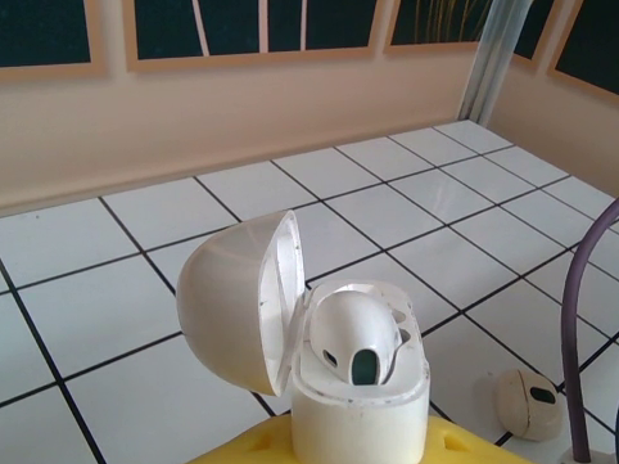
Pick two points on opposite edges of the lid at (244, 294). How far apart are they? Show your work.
Physical size ≈ 1.9 cm
Opposite edges: (179, 280), (295, 306)
Size in the image = √((295 − 179)² + (306 − 280)²) = 119 px
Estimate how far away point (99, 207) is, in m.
0.474
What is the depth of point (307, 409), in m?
0.068
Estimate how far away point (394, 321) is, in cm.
7.8
